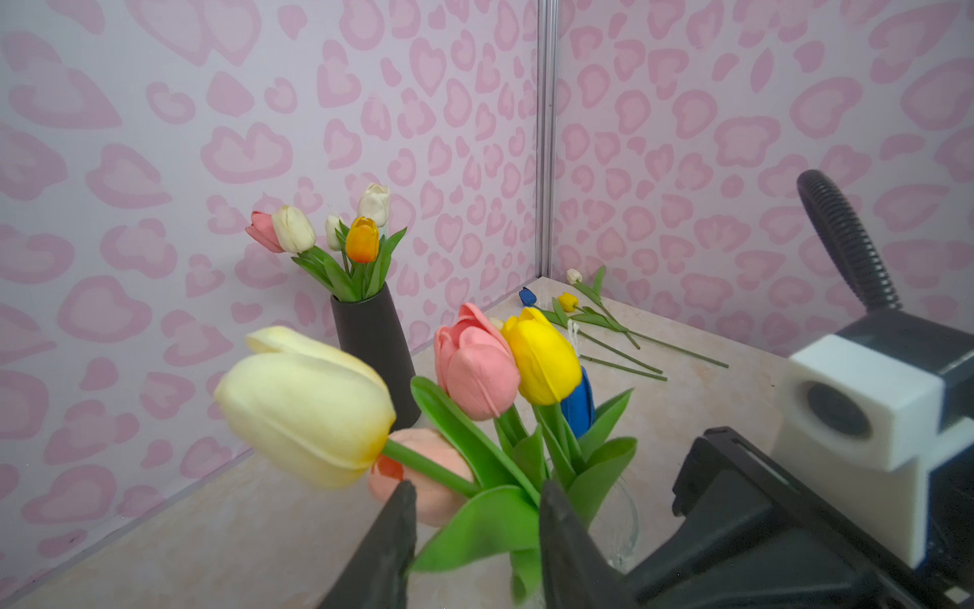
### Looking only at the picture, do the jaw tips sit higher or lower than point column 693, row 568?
In the picture, the jaw tips appear higher than point column 693, row 568.

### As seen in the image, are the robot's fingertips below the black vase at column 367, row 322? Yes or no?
Yes.

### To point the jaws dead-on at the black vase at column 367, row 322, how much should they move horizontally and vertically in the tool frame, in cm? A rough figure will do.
You'd move 13 cm to the left and 12 cm down.

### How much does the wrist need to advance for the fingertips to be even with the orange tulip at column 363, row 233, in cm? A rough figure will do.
That'd be 26 cm.

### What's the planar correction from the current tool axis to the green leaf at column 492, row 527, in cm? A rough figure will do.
To line the gripper up with the green leaf at column 492, row 527 in its own frame, it should move 1 cm to the right and 4 cm down.

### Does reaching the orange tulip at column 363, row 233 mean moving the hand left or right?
Left, as far as I can tell.

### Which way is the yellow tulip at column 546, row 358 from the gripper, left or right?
Right!

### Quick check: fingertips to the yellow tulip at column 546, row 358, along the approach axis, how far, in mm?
Roughly 68 mm.

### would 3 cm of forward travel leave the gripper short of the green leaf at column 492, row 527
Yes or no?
No.

